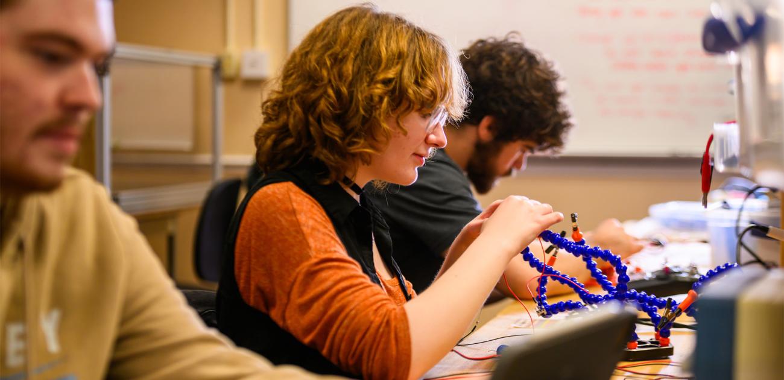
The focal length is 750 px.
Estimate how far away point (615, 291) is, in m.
1.178
